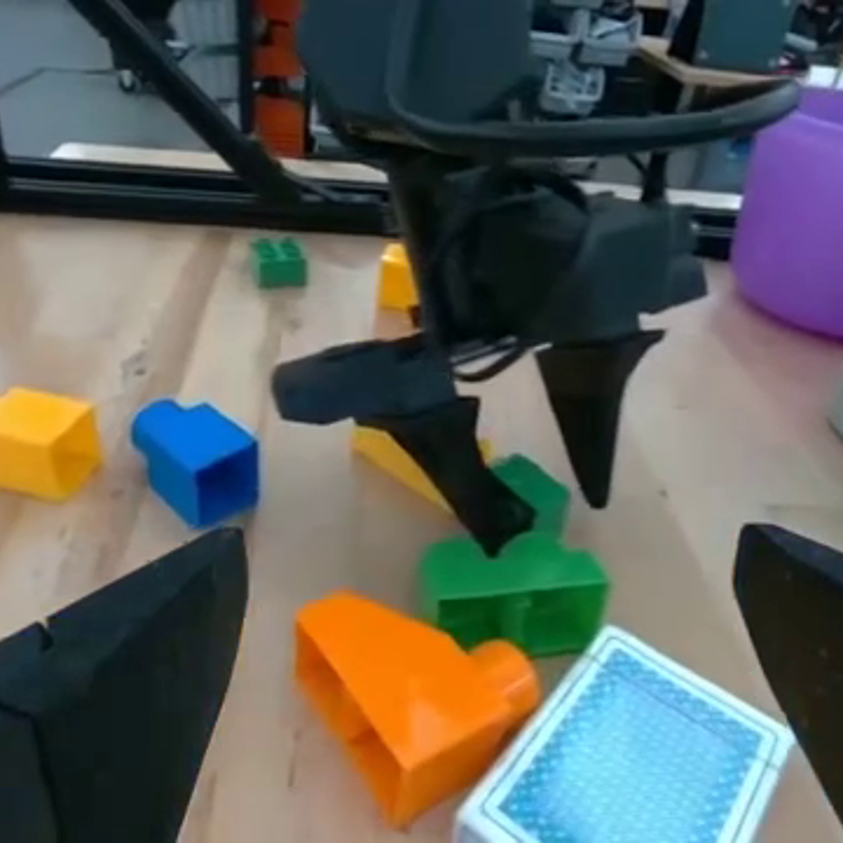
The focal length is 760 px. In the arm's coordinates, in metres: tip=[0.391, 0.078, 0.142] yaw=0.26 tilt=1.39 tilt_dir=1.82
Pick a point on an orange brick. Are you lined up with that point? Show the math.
Orange brick: pixel (413, 670)
Spot straight below the gripper: below the picture
Offset right in the picture ≈ -0.006 m
Offset up in the picture ≈ 0.071 m
Picture right, in the arm's axes = (cos(yaw), sin(yaw)) = (cos(0.26), sin(0.26)) = (0.966, 0.257)
Picture up, in the arm's axes = (-sin(yaw), cos(yaw)) = (-0.257, 0.966)
Move = offset right × picture right + offset up × picture up = -0.006 × (0.966, 0.257) + 0.071 × (-0.257, 0.966) = (-0.024, 0.067) m
Target = tip + move = (0.391, 0.078) + (-0.024, 0.067) = (0.367, 0.145) m
Distance to move = √((-0.024)² + 0.067²) = 0.071 m
Lined up (within 0.02 m)? 0.071 ≥ 0.02, so no
